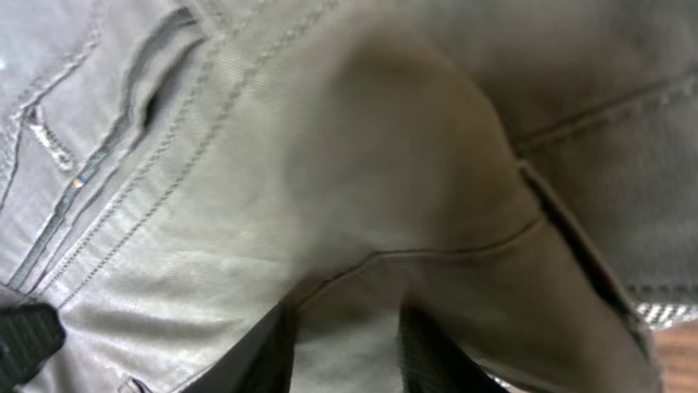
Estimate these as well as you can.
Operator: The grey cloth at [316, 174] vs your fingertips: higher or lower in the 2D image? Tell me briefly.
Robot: The grey cloth at [316, 174] is higher in the 2D image.
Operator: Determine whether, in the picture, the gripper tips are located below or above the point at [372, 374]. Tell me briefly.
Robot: In the picture, the gripper tips are above the point at [372, 374].
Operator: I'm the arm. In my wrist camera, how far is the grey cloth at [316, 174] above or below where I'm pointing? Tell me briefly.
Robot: 3.8 centimeters up relative to the gripper axis.
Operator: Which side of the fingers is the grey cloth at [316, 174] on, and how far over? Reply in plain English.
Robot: Roughly 0.8 centimeters to the left for the grey cloth at [316, 174].
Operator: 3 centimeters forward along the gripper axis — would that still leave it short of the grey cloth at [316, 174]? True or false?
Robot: False.
